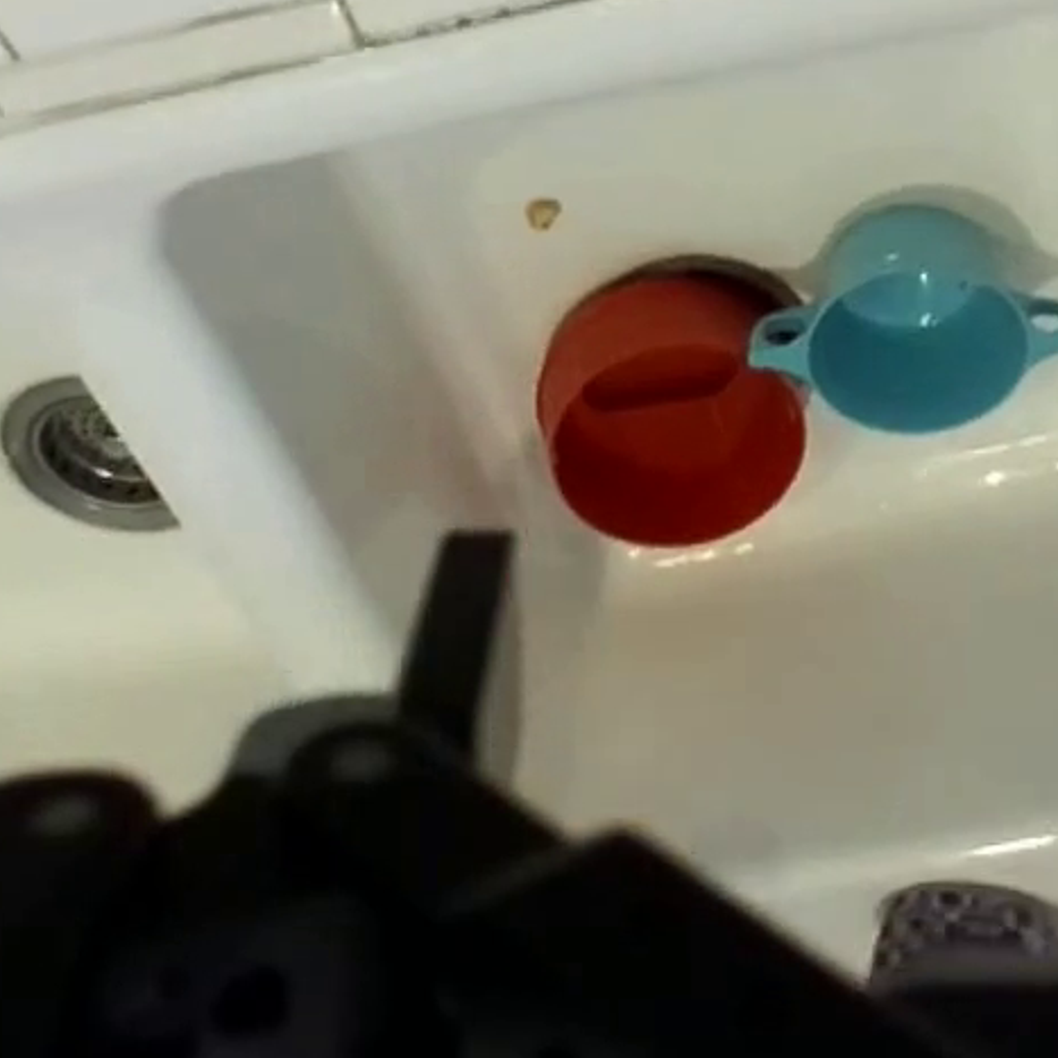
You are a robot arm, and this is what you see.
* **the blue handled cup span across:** 9.9 cm.
